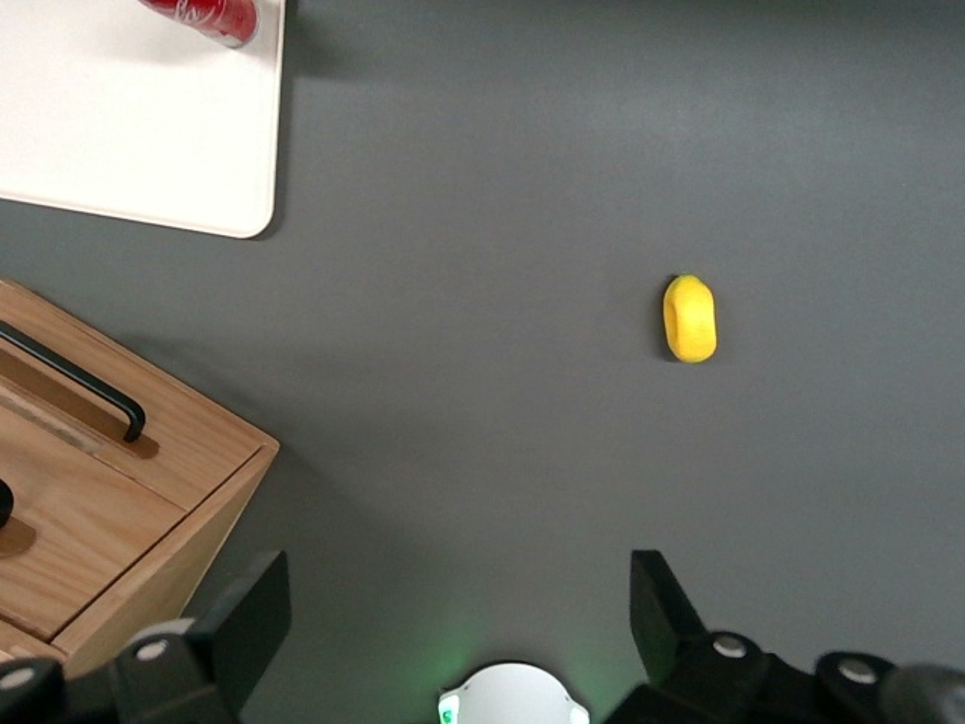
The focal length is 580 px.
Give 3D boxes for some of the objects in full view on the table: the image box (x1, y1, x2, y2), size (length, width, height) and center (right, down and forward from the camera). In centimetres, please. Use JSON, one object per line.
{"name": "yellow object", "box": [663, 275, 716, 364], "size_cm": [7.6, 4.0, 5.2], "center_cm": [19.6, -4.3, 55.4]}

